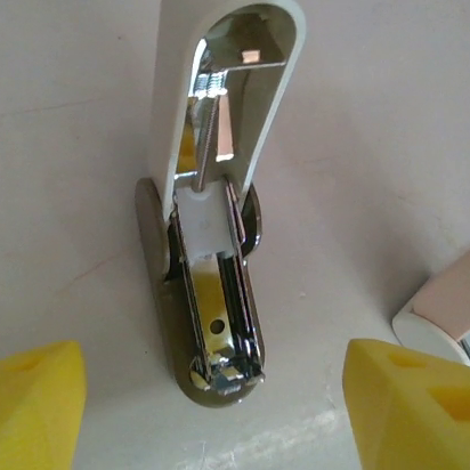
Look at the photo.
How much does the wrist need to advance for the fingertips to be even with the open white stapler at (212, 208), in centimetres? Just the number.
3.1
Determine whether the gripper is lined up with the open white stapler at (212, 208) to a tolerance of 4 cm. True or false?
True
